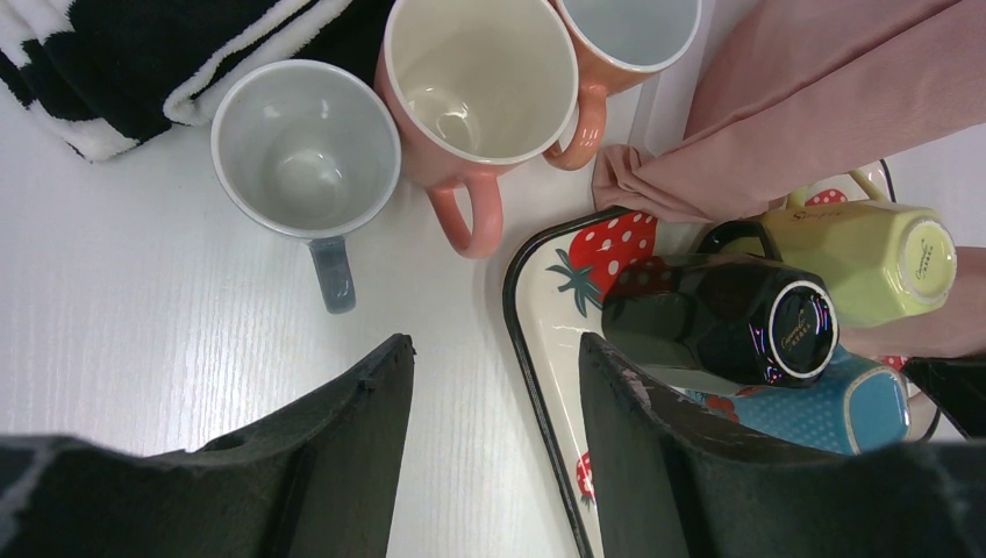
1. Vertical direction only, in the image: which way is the blue mug seen at x=843, y=417 from the salmon-pink ceramic mug seen at x=477, y=70, up or down?
[A] up
[B] down
B
2. Which way along the image's horizontal axis does the black mug seen at x=720, y=319 need to go to meet the yellow mug seen at x=871, y=243? Choose left or right.
[A] right
[B] left
A
3. With the yellow mug seen at x=871, y=243 as the goal, is the required motion of the salmon-pink ceramic mug seen at x=477, y=70 to the left or to the right in the image?
[A] left
[B] right
B
4. Which is it in the photo: is the blue mug seen at x=843, y=417 to the left or to the right of the salmon-pink ceramic mug seen at x=477, y=70?
[A] left
[B] right
B
5. The yellow mug seen at x=871, y=243 stays where it is. Does the blue mug seen at x=843, y=417 need to move up or down in the image to get there?
[A] down
[B] up
B
6. Going by the picture alone, is the salmon-pink ceramic mug seen at x=477, y=70 up or down from the black mug seen at x=720, y=319? Choose one.
[A] down
[B] up
B
7. Is 3 inches forward too short, in the sense that the gripper's fingertips would stop short of the blue mug seen at x=843, y=417?
[A] No
[B] Yes
A
